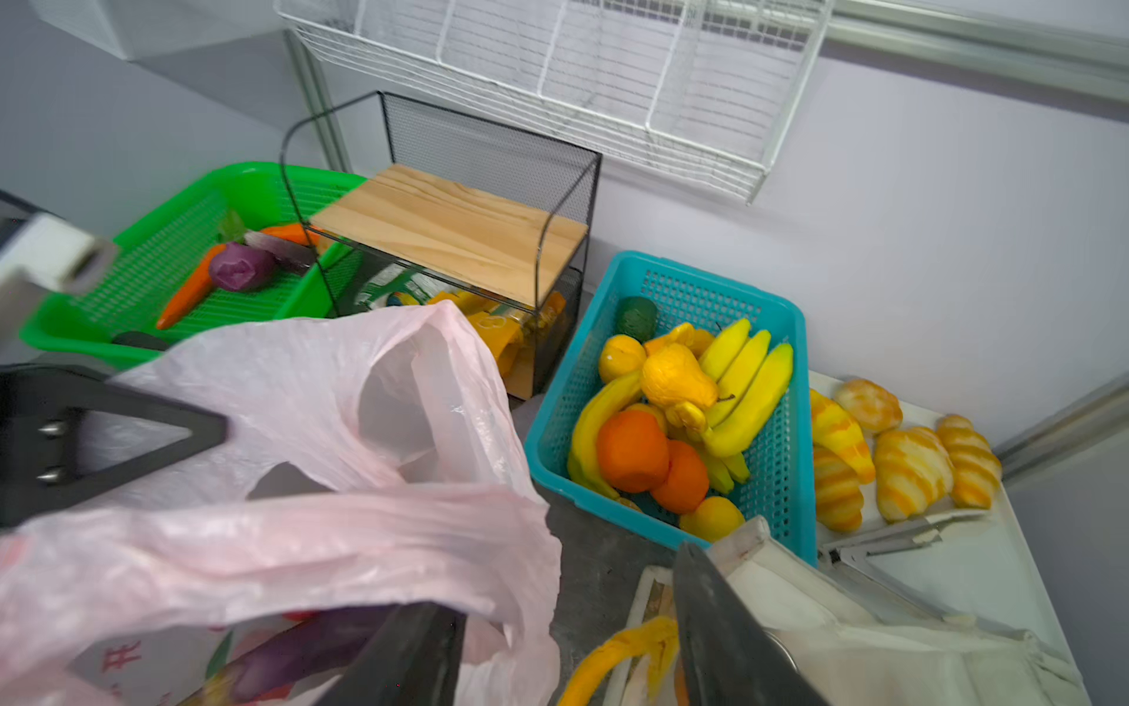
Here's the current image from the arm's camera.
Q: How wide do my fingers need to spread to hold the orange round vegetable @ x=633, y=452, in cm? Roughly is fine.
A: Side to side, the width of the orange round vegetable @ x=633, y=452 is about 7 cm.
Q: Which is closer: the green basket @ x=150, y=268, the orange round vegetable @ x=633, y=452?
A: Looking at the green basket @ x=150, y=268 and the orange round vegetable @ x=633, y=452, what sits nearer the lens is the orange round vegetable.
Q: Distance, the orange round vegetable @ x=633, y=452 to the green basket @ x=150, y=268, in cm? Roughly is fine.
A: As the crow flies, the orange round vegetable @ x=633, y=452 to the green basket @ x=150, y=268 is 67 cm.
